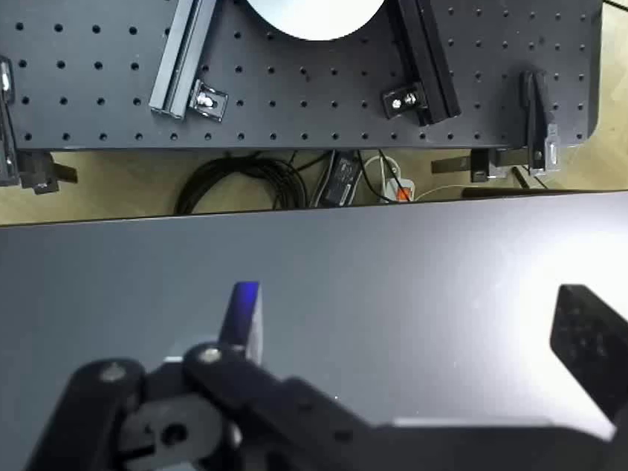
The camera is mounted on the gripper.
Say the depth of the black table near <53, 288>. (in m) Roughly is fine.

0.52 m

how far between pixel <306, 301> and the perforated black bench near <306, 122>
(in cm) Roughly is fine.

19 cm

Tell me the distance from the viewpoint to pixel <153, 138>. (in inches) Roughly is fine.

20 in

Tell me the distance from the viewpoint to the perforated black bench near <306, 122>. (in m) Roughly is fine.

0.54 m

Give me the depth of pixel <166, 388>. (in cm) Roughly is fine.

11 cm

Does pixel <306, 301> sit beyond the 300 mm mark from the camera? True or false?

True

